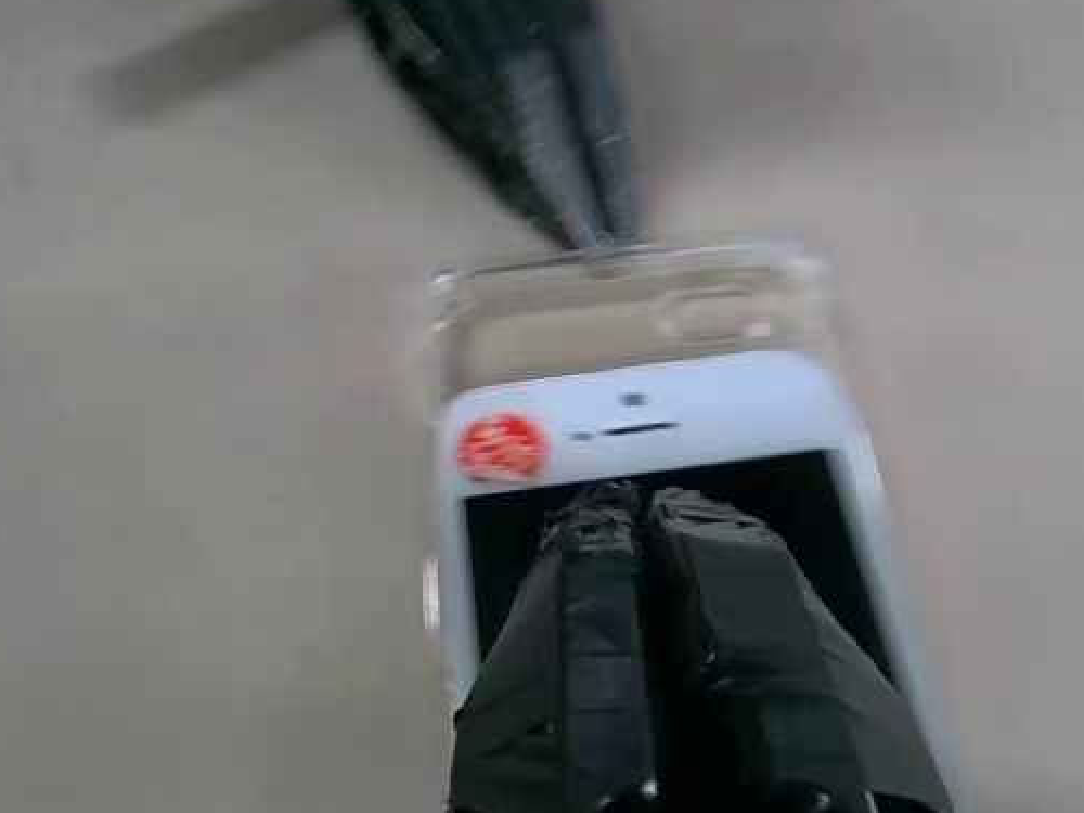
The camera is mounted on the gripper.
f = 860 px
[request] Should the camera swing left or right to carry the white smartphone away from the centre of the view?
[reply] left
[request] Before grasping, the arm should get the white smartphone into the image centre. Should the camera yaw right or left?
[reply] right
